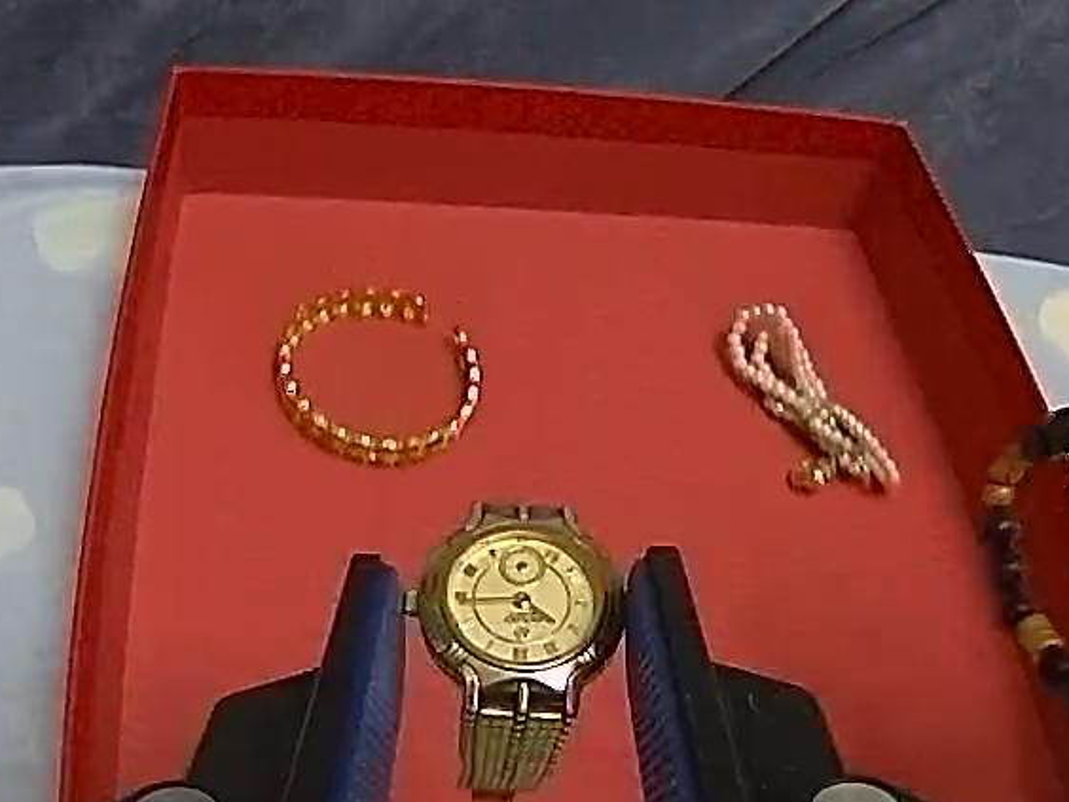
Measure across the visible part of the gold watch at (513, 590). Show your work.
Physical size ≈ 2.7 cm
Endpoints: (488, 503), (560, 747)
Size in the image = √((560 − 488)² + (747 − 503)²) = 254 px
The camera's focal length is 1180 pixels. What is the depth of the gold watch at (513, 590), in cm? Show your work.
Depth = focal length × physical size / size in the image = 1180 × 2.7 / 254 = 12.5 cm
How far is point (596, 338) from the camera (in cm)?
35.5
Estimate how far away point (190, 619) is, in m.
0.27
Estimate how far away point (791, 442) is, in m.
0.34
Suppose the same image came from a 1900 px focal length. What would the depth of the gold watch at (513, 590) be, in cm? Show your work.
Depth = focal length × physical size / size in the image = 1900 × 2.7 / 254 = 20.2 cm
